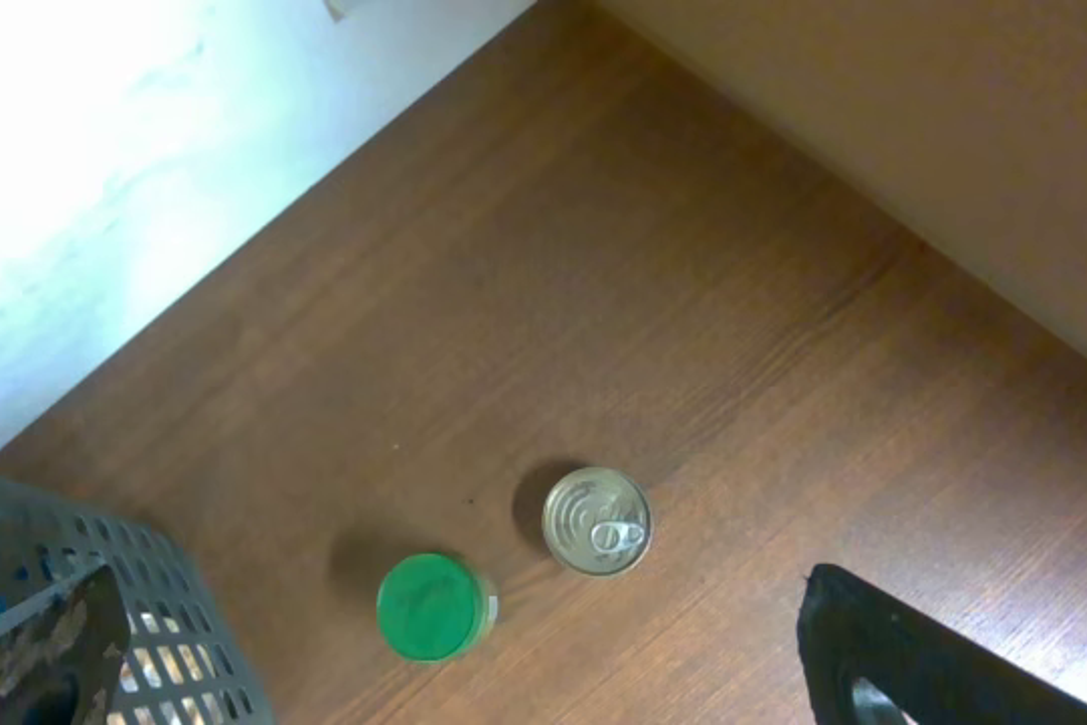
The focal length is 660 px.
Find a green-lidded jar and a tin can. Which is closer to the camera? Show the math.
Green-lidded jar: pixel (435, 607), depth ≈ 41.2 cm
Tin can: pixel (596, 522), depth ≈ 45.7 cm
Comparison: 41.2 < 45.7
Closer to the camera: green-lidded jar
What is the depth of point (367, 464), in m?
0.539
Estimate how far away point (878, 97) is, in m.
0.445
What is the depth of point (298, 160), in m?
0.608
